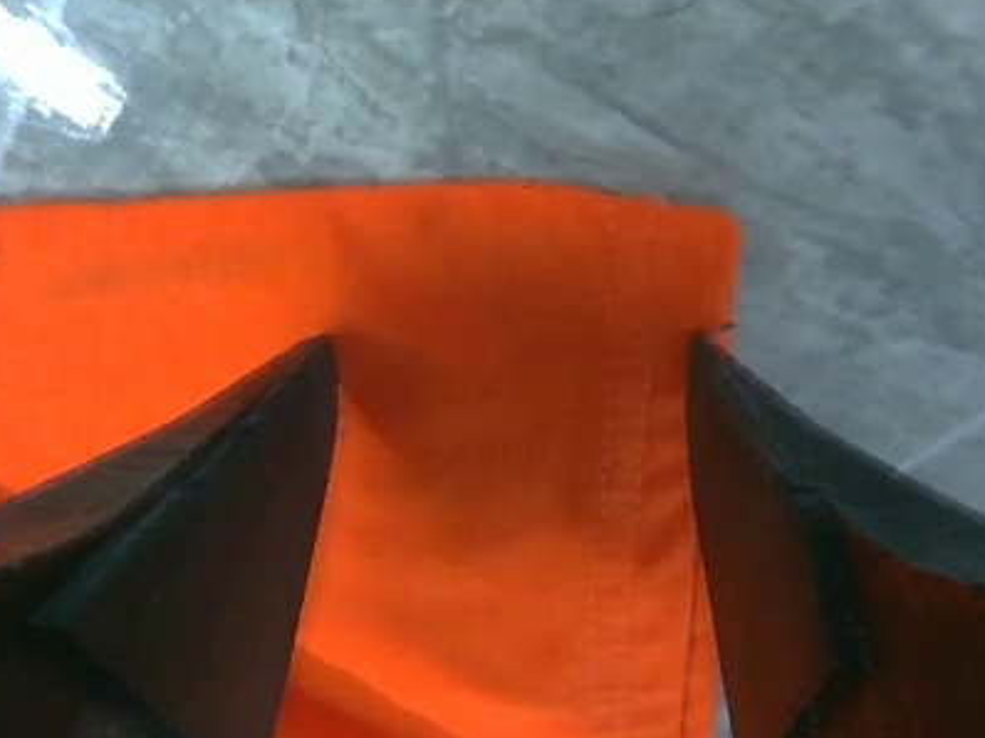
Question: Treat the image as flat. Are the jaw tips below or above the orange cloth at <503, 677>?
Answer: above

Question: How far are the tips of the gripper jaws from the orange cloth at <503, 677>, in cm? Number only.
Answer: 7.1

